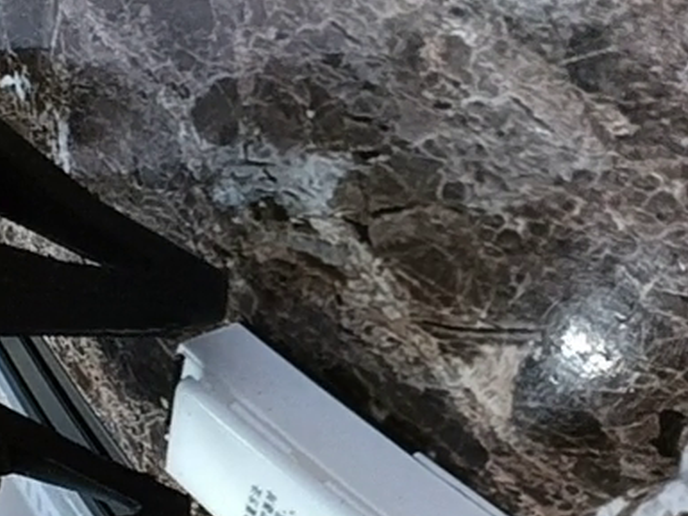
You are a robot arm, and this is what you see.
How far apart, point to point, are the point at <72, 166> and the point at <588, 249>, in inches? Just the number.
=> 6.2
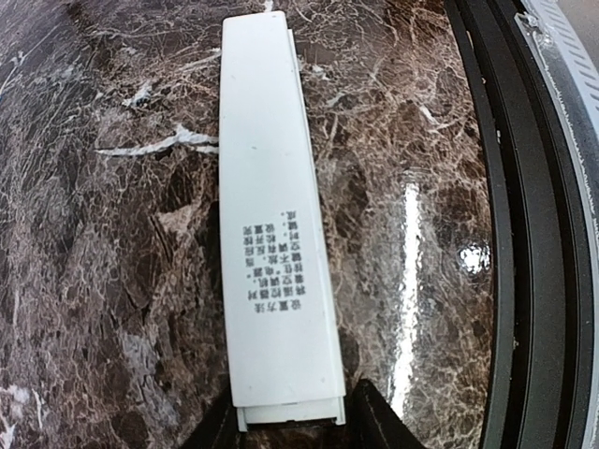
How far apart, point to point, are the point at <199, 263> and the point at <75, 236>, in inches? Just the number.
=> 2.5
